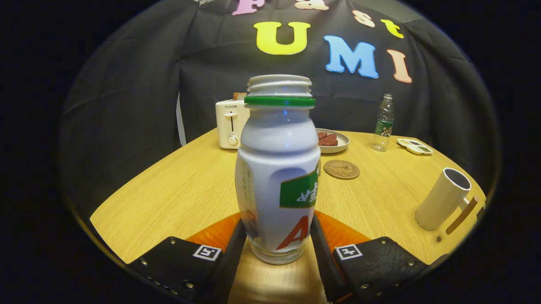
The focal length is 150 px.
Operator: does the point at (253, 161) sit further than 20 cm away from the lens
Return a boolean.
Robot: False
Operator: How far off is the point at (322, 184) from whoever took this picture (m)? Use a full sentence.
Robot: The range from the camera to the point at (322, 184) is 0.287 m.
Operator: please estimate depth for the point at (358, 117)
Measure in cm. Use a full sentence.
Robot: Seen from the camera, the point at (358, 117) lies at a depth of 70.9 cm.
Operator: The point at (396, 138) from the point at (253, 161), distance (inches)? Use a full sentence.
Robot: The straight-line distance between the point at (396, 138) and the point at (253, 161) is 31.0 in.
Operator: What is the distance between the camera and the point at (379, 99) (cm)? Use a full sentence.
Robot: The range from the camera to the point at (379, 99) is 65.5 cm.
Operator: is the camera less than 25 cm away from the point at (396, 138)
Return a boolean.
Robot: False
